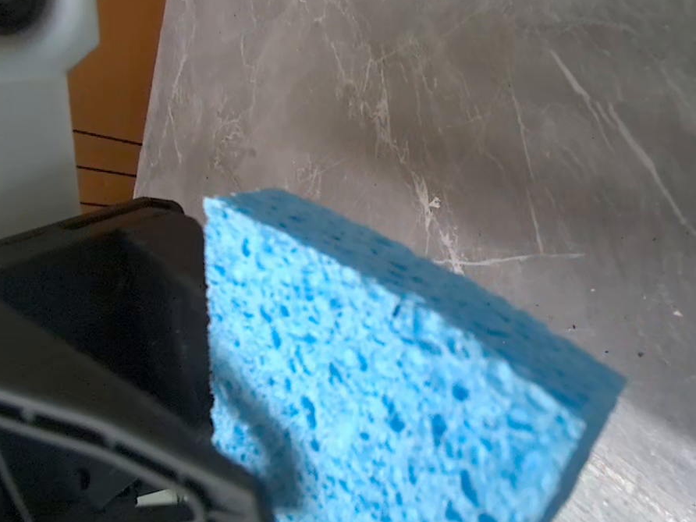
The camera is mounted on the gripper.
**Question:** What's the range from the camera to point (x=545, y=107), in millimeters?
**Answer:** about 235 millimeters

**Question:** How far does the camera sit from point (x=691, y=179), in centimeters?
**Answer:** about 18.4 centimeters

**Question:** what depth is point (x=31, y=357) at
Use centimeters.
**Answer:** about 11.9 centimeters

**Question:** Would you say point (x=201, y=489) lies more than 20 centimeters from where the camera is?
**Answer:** nope

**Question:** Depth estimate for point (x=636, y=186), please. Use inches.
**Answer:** about 7.9 inches

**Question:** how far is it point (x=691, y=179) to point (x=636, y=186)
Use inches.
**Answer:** about 0.9 inches

